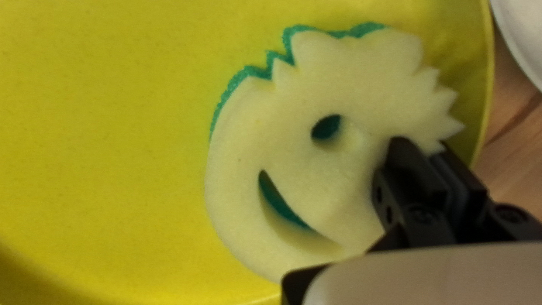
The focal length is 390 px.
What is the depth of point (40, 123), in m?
0.166
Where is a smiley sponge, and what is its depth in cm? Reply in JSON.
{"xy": [310, 113], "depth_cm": 13.9}
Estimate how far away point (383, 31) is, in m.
0.133
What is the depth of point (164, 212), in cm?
19.8
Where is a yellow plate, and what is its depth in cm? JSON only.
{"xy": [72, 68], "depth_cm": 15.5}
